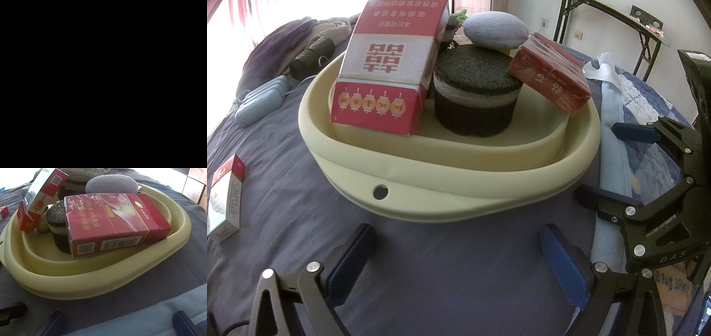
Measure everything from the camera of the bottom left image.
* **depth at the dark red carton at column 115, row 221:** 13.7 centimeters
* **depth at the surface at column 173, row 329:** 11.7 centimeters
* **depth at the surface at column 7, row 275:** 18.6 centimeters
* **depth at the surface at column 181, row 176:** 156.9 centimeters
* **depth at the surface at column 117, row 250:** 14.9 centimeters
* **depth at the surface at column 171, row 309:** 14.0 centimeters
